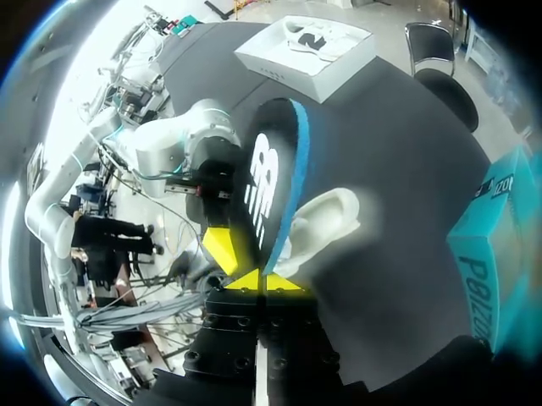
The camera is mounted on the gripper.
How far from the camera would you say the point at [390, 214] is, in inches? 11.7 in.
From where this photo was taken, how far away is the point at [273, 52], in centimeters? 49.6 cm.
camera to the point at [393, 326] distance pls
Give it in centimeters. 24.6 cm.
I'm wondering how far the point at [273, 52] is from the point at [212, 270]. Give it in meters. 1.298 m.
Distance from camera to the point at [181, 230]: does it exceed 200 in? No.
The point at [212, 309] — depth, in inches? 3.0 in.
